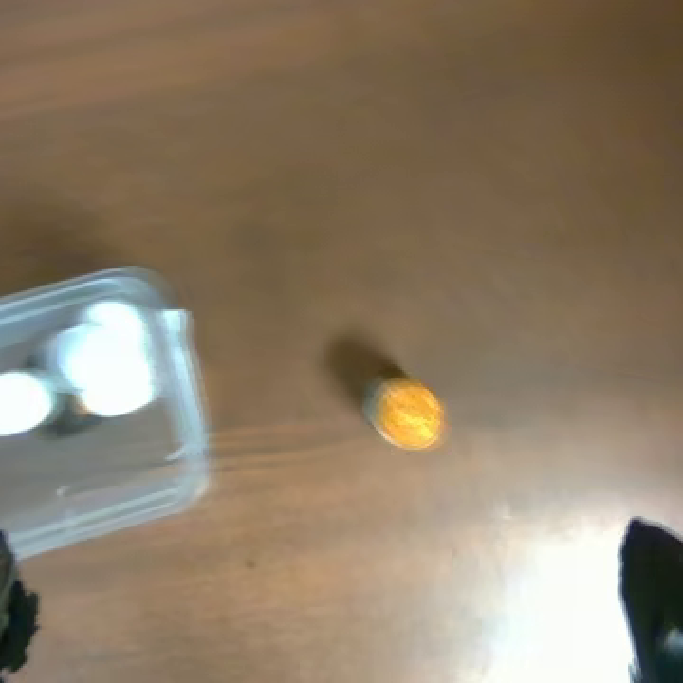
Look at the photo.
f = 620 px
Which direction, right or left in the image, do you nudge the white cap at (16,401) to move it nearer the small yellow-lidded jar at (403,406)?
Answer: right
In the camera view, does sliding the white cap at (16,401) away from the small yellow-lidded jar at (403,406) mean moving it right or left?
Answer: left
